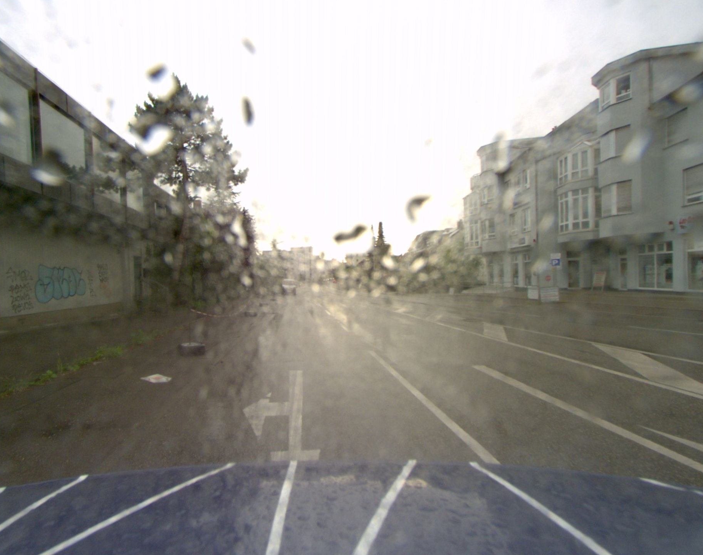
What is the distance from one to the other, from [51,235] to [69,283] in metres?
1.87

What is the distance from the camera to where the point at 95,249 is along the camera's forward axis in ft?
42.7

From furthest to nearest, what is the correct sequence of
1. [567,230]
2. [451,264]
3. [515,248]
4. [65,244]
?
1. [451,264]
2. [515,248]
3. [567,230]
4. [65,244]

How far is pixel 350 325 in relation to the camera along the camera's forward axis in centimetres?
1298

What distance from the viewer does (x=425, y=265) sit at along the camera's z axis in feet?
165

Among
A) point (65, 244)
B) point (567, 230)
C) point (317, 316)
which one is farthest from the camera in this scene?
point (567, 230)

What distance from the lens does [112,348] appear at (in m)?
7.69

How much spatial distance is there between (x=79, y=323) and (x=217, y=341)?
672 cm

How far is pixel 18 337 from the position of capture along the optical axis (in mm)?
8524

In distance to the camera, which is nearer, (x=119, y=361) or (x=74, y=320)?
(x=119, y=361)

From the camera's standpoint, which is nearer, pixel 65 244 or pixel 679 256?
pixel 65 244

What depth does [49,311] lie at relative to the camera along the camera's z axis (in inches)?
400

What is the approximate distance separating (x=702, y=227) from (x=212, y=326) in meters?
21.4

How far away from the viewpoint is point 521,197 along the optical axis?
1121 inches

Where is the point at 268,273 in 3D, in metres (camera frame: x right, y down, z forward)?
(-10.89, -0.48, 44.02)

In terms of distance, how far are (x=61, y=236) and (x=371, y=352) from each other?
37.6ft

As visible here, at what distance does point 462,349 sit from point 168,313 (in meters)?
13.2

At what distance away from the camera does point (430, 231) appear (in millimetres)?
78698

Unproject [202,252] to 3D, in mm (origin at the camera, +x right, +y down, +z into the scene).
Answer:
(-9206, -1520, 20369)

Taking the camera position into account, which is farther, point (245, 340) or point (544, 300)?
point (544, 300)

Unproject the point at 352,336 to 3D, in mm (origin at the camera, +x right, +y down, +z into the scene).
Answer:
(-49, 1775, 10597)

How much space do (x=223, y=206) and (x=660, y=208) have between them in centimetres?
2905

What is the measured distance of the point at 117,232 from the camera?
13.1 m
